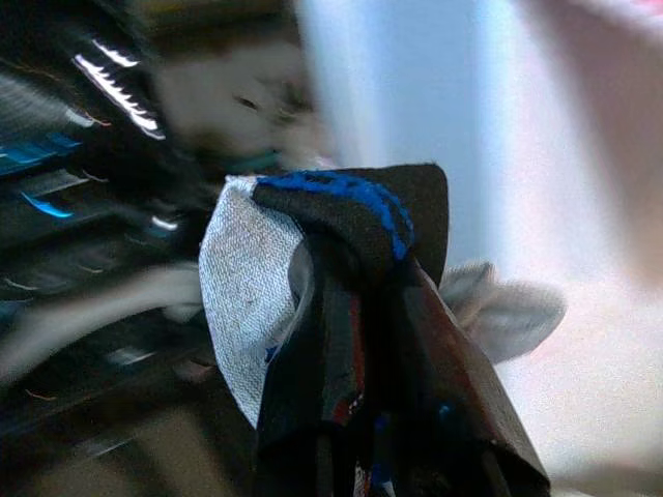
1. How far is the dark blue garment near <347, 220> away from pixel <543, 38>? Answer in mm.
188 mm
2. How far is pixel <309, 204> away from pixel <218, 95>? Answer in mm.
854 mm
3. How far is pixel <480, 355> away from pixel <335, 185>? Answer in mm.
49 mm
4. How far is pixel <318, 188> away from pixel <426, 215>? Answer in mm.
26 mm
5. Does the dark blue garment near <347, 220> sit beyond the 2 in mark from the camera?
yep
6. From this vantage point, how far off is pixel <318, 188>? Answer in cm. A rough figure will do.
10 cm
